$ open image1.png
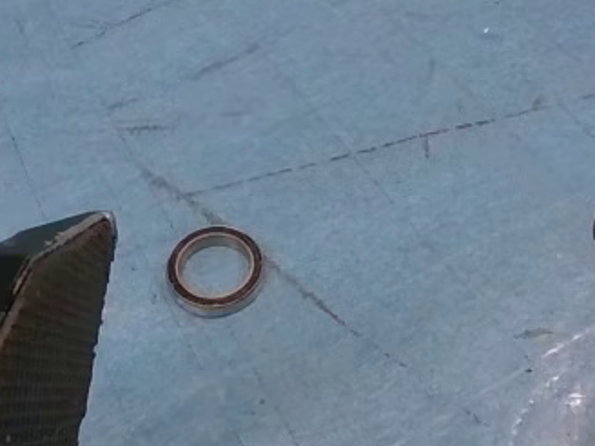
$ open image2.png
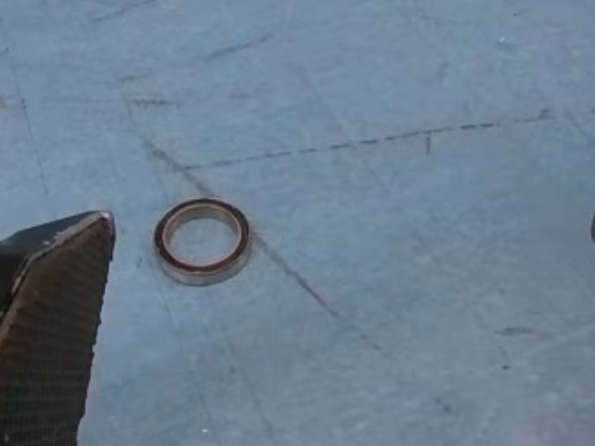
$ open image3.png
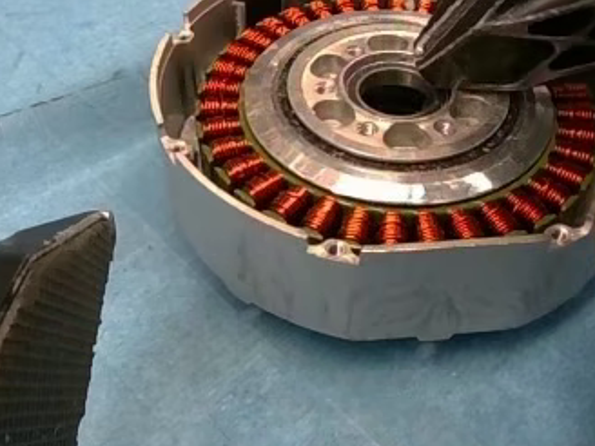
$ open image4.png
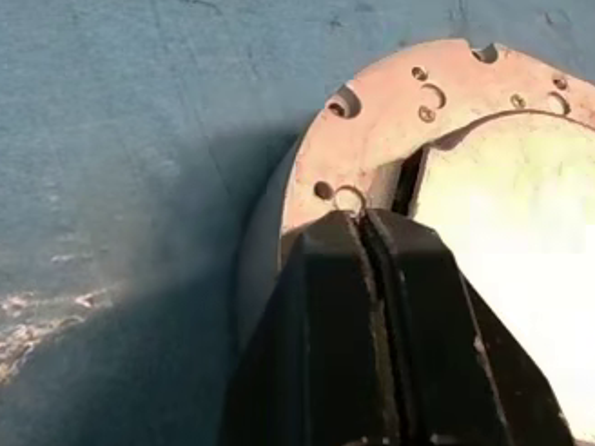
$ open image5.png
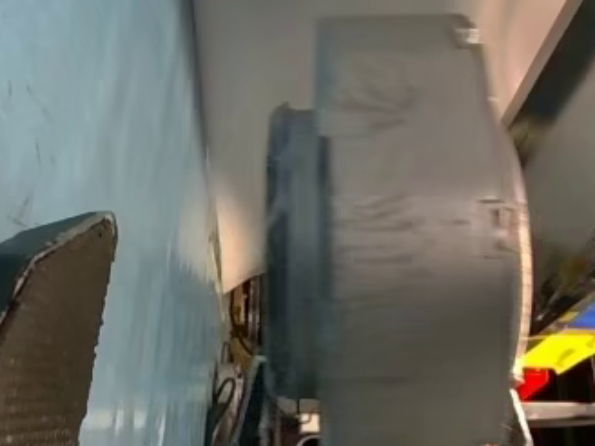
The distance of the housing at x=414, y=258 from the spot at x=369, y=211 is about 0.8 cm.
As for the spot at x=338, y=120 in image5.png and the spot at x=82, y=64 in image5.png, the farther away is the spot at x=82, y=64 in image5.png.
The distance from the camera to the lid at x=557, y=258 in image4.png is 11.9 cm.
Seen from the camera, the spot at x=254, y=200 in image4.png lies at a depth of 13.9 cm.
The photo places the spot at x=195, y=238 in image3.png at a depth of 12.7 cm.
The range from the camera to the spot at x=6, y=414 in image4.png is 9.9 cm.
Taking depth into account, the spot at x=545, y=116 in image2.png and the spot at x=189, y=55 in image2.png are 9.8 cm apart.
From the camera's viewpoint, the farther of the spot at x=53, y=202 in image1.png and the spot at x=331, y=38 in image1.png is the spot at x=331, y=38 in image1.png.
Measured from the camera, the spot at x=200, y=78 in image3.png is 15.3 cm away.
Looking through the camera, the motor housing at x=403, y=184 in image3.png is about 12.2 cm away.
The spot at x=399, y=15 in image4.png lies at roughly 18.9 cm from the camera.
